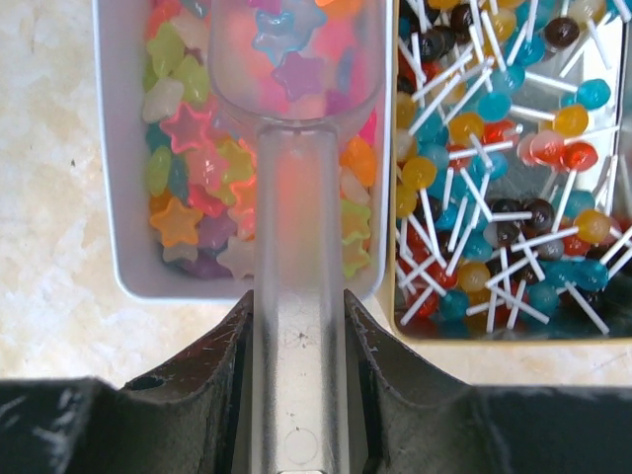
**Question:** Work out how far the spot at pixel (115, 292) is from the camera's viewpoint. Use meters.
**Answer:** It's 0.217 meters away.

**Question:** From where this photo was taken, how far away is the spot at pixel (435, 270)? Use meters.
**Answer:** 0.194 meters.

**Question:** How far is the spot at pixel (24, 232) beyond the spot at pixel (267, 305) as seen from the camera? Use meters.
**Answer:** by 0.101 meters

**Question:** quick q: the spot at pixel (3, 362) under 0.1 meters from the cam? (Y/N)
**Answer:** N

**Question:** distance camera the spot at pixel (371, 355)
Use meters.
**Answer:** The camera is 0.091 meters from the spot at pixel (371, 355).

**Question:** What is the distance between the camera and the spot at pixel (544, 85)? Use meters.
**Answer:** 0.195 meters or so.

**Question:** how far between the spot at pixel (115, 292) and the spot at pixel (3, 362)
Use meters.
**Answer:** About 0.073 meters apart.

